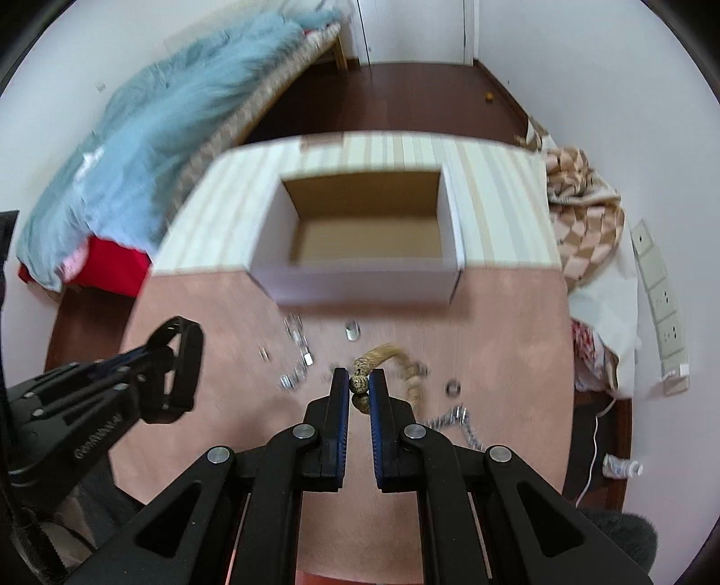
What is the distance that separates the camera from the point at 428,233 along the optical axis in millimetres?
292

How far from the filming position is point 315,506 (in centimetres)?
19.8

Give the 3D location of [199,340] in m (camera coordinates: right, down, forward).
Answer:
(-0.098, 0.021, 0.149)

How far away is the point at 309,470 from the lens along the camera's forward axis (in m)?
0.064

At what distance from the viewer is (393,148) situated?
1.208 feet

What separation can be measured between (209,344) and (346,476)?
0.202 metres

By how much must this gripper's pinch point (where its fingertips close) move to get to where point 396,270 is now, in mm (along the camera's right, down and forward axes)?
(28, -64, 83)

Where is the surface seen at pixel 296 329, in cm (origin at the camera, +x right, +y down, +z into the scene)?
(-6.2, 2.4, 27.1)

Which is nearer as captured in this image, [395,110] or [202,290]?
[202,290]

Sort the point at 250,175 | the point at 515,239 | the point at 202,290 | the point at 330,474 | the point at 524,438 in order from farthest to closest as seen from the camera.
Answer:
1. the point at 250,175
2. the point at 202,290
3. the point at 515,239
4. the point at 524,438
5. the point at 330,474

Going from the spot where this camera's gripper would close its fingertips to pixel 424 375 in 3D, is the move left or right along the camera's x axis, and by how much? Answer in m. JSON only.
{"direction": "right", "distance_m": 0.057}

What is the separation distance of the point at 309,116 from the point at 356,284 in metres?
1.495

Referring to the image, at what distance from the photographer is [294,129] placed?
1225 millimetres

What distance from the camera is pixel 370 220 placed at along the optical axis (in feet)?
1.019

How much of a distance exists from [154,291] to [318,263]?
10.26 inches

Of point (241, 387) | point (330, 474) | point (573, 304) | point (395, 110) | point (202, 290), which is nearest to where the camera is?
point (330, 474)

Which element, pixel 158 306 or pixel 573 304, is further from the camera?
pixel 573 304

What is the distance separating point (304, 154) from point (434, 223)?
248 mm

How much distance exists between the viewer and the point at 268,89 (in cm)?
65.2

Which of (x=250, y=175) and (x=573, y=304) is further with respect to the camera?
(x=573, y=304)

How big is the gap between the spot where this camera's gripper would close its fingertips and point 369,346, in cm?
12.4

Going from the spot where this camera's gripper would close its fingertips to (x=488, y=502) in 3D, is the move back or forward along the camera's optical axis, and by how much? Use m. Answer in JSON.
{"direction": "back", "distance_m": 0.078}

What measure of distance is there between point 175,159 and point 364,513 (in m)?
0.624

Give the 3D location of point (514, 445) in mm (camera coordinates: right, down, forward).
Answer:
(138, 123, 195)

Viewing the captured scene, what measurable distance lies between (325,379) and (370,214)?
19.2cm

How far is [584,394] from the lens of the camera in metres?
0.536

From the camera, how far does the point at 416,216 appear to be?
304mm
